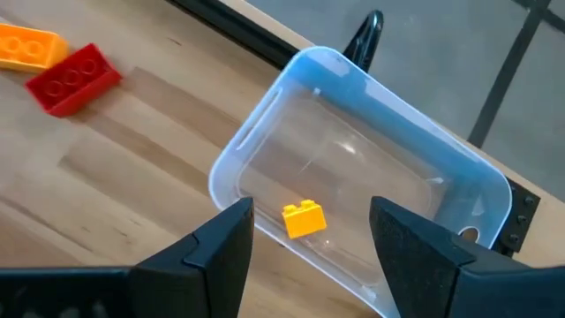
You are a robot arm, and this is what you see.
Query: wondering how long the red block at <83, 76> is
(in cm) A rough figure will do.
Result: Around 6 centimetres long.
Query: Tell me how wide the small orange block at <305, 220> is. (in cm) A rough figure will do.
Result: Probably around 3 centimetres.
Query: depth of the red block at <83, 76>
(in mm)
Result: About 244 millimetres.
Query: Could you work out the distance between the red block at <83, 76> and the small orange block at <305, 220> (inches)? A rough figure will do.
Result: Somewhere around 9 inches.
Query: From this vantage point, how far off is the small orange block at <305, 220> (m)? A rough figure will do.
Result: The depth is 0.24 metres.
